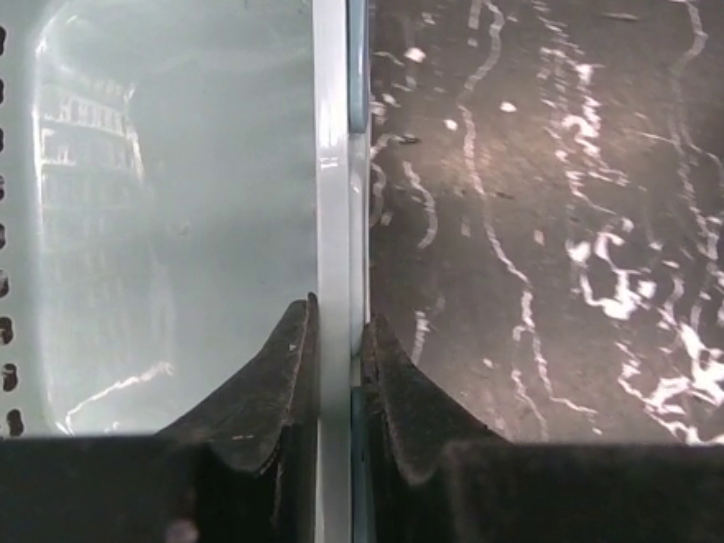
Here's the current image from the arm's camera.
[request] how far is point column 426, row 384 from point column 454, row 249 in real life
[inches] Return JSON.
[reply] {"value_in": 8.2}
[request] point column 426, row 384 further than 1.6 inches from cam
Return JSON.
[reply] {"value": true}
[request] For point column 535, row 117 and point column 328, row 426, whose distance to the camera is larger? Return JSON.
[reply] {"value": "point column 535, row 117"}
[request] Out of point column 454, row 249 and point column 333, row 92, which one is the farther away? Return JSON.
[reply] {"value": "point column 454, row 249"}
[request] Estimate the distance between the camera and point column 74, row 336. [inches] Return JSON.
[reply] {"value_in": 12.2}
